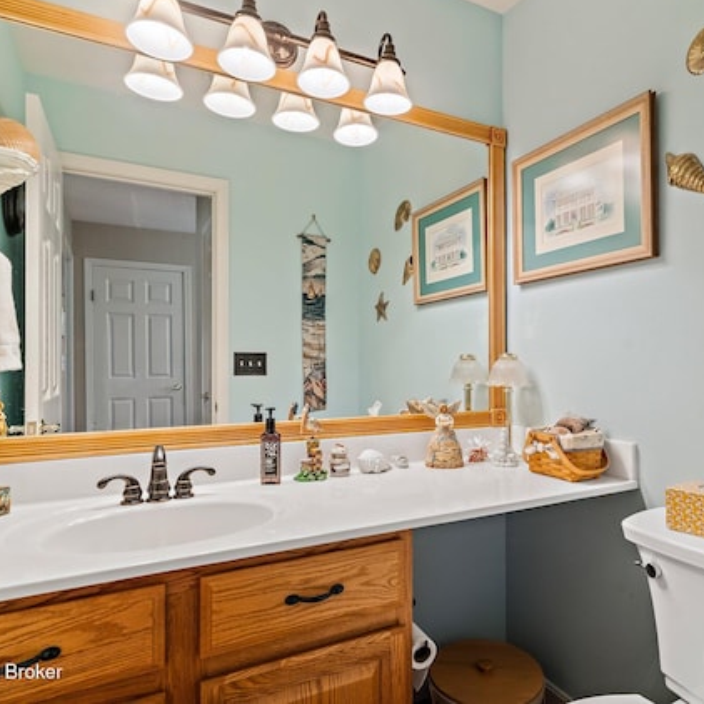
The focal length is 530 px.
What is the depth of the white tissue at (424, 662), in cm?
154.4
